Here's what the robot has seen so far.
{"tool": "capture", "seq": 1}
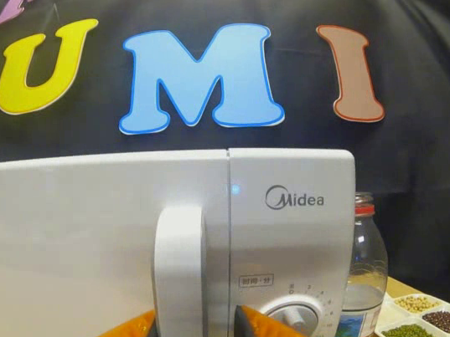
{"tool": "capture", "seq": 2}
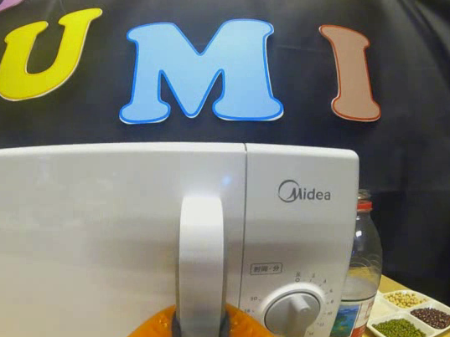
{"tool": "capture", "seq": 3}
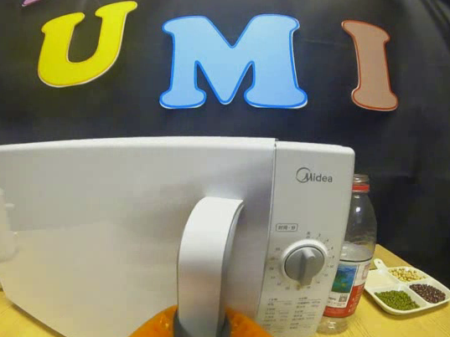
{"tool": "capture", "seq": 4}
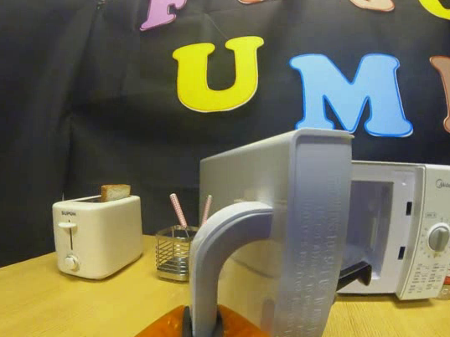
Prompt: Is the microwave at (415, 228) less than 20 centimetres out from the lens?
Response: No

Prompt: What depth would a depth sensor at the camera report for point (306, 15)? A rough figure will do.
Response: 76 centimetres

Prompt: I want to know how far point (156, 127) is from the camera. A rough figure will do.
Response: 89 centimetres

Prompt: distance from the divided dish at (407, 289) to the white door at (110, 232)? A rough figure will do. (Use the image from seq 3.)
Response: 45 centimetres

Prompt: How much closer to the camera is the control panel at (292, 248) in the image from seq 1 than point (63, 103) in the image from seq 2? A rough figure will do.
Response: 39 centimetres

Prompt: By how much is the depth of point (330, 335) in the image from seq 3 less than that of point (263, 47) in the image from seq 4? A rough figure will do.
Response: 54 centimetres

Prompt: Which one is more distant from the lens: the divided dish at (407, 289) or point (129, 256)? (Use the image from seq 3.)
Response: The divided dish at (407, 289)

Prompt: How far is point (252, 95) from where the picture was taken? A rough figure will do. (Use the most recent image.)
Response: 80 centimetres

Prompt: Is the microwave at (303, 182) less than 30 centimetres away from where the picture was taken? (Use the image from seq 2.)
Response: Yes

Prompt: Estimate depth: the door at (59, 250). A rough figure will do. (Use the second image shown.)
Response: 14 centimetres

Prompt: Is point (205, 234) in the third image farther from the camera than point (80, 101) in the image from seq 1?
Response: No

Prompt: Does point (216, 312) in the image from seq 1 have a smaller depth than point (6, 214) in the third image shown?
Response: Yes

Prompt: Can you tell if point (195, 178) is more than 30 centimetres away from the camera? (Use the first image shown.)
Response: No

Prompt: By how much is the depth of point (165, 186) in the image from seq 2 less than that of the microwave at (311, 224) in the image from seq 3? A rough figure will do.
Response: 8 centimetres

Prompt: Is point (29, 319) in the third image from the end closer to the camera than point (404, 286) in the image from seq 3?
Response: Yes

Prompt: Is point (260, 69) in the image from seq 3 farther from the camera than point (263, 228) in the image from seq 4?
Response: Yes

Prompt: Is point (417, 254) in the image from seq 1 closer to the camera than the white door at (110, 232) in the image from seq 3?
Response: No

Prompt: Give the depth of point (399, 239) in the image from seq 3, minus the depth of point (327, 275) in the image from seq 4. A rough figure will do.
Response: 49 centimetres

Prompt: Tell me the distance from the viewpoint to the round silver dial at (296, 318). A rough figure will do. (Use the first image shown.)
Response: 12 centimetres

